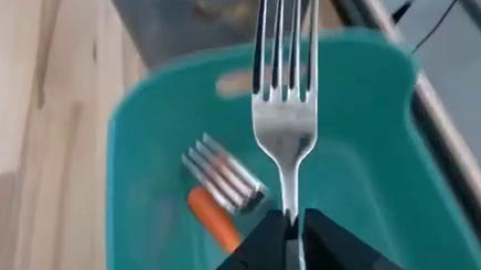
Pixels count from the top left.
Would the silver fork near [286, 126] take up less of the picture if it were relocated to the orange-handled fork near [216, 200]'s position?
=> yes
In normalised coordinates running from -1 at the left edge to +1 at the right edge, is the teal bin near [376, 182]'s horizontal coordinate positive or negative?
=> positive
Is the teal bin near [376, 182] most distant from the right or left edge of the photo?
=> left
Which of the silver fork near [286, 126] or the orange-handled fork near [216, 200] would a wiper moving upward from the image's bottom border reach sooner?
=> the orange-handled fork
